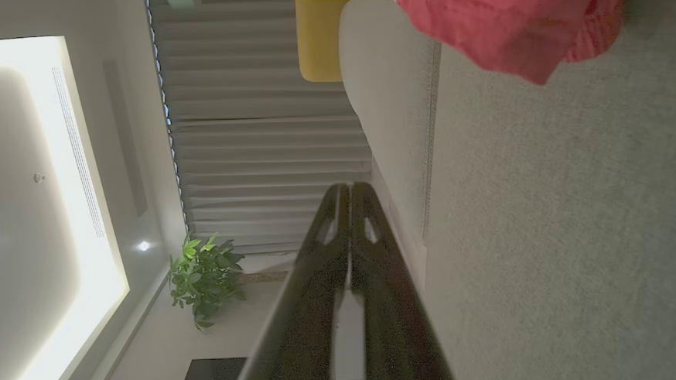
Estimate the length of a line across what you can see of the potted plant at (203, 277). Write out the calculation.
Real size ≈ 71.6 cm
Edge pixels: (173, 302), (234, 253)
Apparent size = √((234 - 173)² + (302 - 253)²) = 78 px
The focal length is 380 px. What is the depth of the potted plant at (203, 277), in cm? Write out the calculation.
Depth = focal length · real size / apparent size = 380 · 71.6 / 78 = 348.8 cm
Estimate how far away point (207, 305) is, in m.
3.466
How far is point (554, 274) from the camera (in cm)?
18.7
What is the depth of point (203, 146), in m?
3.958
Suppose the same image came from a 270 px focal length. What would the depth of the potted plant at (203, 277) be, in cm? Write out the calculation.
Depth = focal length · real size / apparent size = 270 · 71.6 / 78 = 247.8 cm
